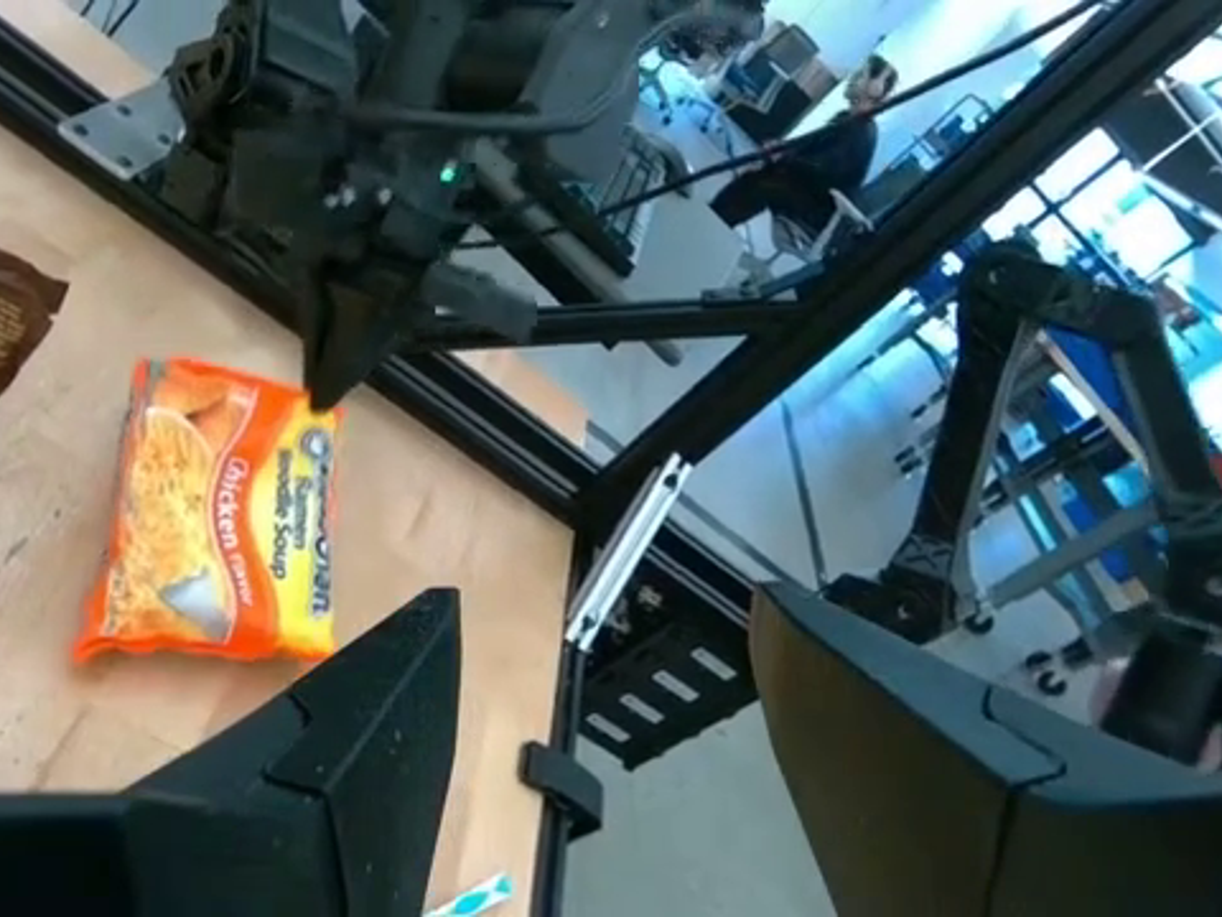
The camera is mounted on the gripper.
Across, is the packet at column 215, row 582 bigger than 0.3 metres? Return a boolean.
false
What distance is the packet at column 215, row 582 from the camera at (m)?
Estimated at 0.363 metres.
